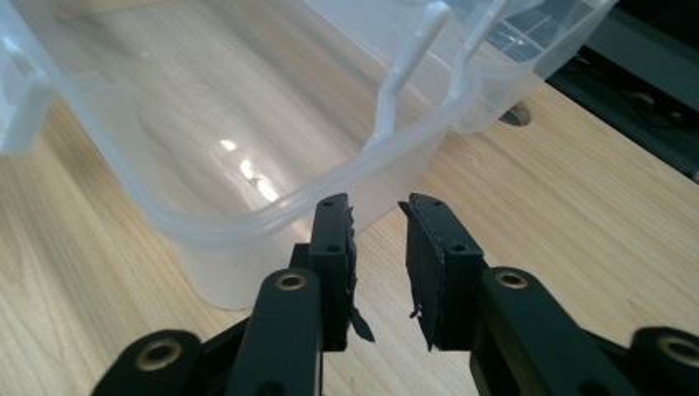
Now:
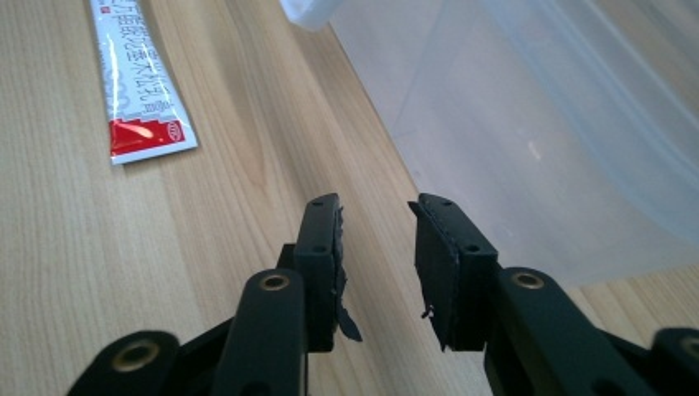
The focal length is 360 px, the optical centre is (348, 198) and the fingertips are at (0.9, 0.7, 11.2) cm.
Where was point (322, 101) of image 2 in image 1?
[79, 197]
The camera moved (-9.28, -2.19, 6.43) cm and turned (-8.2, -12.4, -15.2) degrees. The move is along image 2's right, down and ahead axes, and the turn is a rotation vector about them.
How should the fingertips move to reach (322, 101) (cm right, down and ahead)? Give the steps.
Match in image 1: (79, 197)
Lens distortion: small
With the camera's turn undone = (79, 197) rotated by (8.2, 12.4, 15.2) degrees = (195, 94)
Parallax in x = 195 - 322 = -127 px
Pixels from centre = 195 - 348 = -153 px
Depth = (focal length * move right - pixels from centre * move ahead) / parallax = (360 * (-9.28) - (-153) * 6.43) / (-127) = (-3340.8 - (-983.79)) / (-127) = -2357.01 / (-127) = 18.6 cm
Right of the camera = (x - centre x) * depth / focal length = (322 - 348) * 18.6 / 360 = -1.3 cm
Down from the camera = (y - centre y) * depth / focal length = (101 - 198) * 18.6 / 360 = -5.0 cm
Offset = (right, down, depth) - fingertips = (-1.3, -5.0, 18.6) - (0.9, 0.7, 11.2) = (-2.2, -5.7, 7.4) cm
Between the fingers? no
